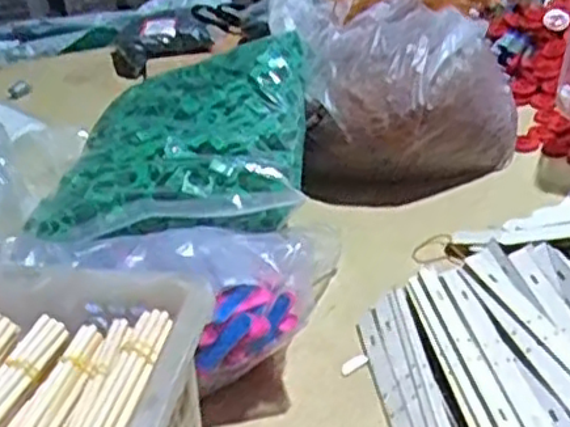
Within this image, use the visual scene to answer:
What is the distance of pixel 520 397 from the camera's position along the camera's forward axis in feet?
1.68

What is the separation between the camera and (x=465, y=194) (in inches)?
32.82

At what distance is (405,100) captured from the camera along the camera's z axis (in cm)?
77.0

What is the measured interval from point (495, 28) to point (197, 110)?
1.637 ft

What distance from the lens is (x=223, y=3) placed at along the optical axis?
4.382 feet

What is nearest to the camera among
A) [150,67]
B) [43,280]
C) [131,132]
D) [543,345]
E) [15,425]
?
[15,425]

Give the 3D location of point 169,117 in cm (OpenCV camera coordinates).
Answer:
(-11.2, -9.3, 77.6)

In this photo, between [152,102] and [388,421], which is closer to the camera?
[388,421]

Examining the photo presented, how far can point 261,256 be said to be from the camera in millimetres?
566

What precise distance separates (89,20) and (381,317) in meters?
0.97

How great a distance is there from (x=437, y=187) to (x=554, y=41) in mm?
325

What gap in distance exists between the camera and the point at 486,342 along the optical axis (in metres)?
0.56

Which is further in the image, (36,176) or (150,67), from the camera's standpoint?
(150,67)

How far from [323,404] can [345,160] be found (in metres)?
0.31

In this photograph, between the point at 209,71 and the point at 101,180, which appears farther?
the point at 209,71

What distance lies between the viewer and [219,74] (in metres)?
0.82

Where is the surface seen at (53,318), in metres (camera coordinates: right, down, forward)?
(-0.131, 0.059, 0.453)

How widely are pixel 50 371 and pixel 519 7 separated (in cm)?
84.5

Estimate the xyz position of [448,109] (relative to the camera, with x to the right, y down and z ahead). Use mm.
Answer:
(160, -102, 771)

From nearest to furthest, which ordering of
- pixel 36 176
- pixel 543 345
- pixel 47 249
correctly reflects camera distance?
pixel 543 345
pixel 47 249
pixel 36 176

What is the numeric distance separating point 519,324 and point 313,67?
0.39m

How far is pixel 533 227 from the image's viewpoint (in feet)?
2.33

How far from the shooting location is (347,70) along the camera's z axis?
0.80m
